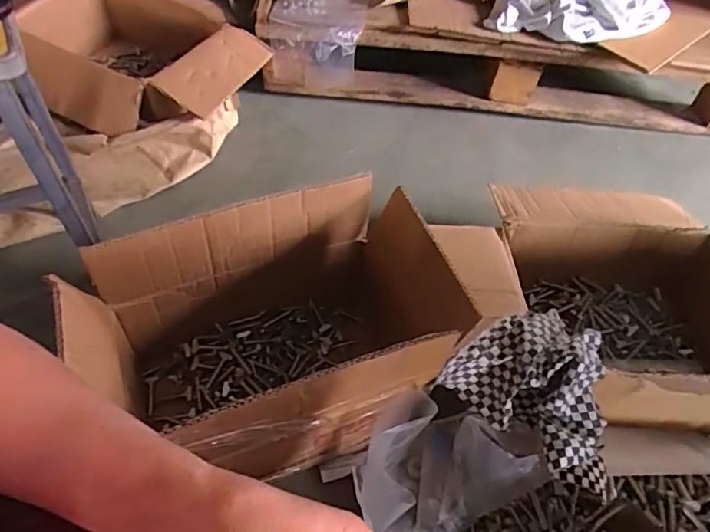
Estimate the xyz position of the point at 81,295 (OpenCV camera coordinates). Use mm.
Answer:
(-279, 30, 546)

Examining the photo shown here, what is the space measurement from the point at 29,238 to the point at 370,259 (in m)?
0.569

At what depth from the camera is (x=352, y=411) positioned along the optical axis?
58.7 cm

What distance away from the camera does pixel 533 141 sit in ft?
3.814

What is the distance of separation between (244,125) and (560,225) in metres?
0.700

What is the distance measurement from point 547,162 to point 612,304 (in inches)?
15.65

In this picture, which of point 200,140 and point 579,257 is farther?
point 200,140

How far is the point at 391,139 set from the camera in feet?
3.819

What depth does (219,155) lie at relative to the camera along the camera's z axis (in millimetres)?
1056

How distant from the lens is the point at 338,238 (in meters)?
0.726

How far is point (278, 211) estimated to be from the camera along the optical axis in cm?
63.3

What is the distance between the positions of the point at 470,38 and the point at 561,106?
30.8cm

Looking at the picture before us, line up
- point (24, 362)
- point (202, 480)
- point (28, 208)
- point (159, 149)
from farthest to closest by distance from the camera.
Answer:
point (159, 149)
point (28, 208)
point (24, 362)
point (202, 480)

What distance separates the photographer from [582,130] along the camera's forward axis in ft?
3.966

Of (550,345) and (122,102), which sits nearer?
(550,345)

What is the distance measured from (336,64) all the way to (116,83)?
44.3cm

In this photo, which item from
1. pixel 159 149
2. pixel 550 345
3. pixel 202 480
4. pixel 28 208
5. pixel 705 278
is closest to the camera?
pixel 202 480

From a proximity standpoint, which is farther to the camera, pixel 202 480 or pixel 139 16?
pixel 139 16

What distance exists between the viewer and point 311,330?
799 millimetres

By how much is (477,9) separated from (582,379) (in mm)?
827

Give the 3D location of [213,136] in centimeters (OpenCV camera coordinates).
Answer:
(-26.9, -24.7, 101.0)

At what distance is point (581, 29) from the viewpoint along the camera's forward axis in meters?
1.045

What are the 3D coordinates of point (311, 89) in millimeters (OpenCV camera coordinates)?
(-100, -405, 1217)
